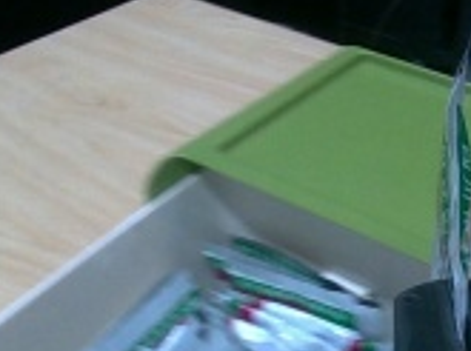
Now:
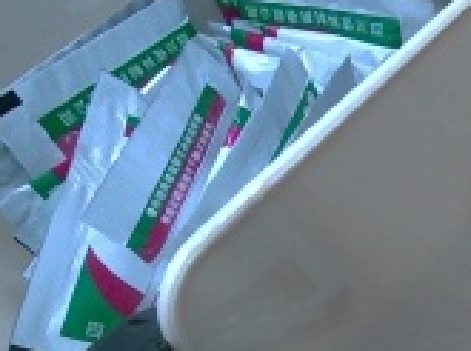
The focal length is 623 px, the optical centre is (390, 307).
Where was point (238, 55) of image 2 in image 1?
[237, 325]
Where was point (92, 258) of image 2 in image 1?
out of view
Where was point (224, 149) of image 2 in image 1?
out of view
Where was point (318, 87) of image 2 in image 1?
out of view
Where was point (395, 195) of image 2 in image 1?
out of view
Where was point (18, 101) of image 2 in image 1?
out of view
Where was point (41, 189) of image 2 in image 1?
out of view
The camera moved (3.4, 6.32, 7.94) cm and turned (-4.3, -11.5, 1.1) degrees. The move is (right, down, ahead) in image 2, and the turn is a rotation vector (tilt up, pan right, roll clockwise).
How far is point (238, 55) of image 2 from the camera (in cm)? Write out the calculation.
Match in image 1: (237, 325)
Lens distortion: small
Without the rotation = (237, 325) rotated by (4.3, 11.5, -1.1) degrees = (365, 280)
Parallax in y = 280 − 55 = 225 px
Pixels from centre = 280 − 307 = -27 px
Depth = (focal length × move down − pixels from centre × move ahead) ÷ parallax = (623 × 6.32 − (-27) × 7.94) ÷ 225 = (3937.36 − (-214.38)) ÷ 225 = 4151.74 ÷ 225 = 18.5 cm
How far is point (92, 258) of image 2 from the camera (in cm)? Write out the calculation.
Match in image 1: out of view, so can't triangulate
Depth ≈ 15.1 cm
